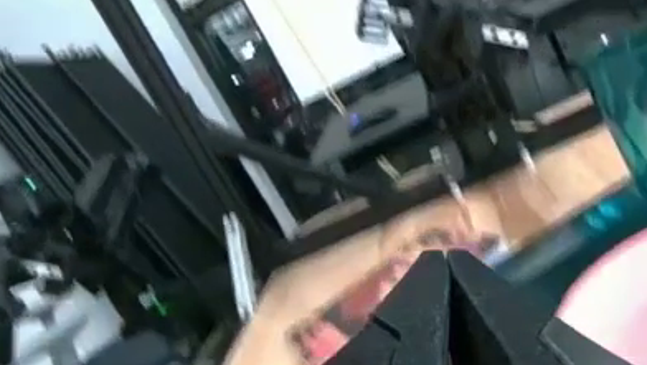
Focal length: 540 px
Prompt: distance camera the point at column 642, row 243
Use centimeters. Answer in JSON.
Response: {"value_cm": 36.8}

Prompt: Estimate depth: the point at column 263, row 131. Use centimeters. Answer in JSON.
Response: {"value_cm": 385.3}

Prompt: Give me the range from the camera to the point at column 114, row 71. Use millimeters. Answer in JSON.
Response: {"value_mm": 3345}

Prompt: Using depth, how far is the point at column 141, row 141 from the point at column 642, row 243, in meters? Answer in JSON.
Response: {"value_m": 3.050}

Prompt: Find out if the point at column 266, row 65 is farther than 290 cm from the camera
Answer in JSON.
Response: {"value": true}

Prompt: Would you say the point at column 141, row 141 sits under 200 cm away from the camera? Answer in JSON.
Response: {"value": false}

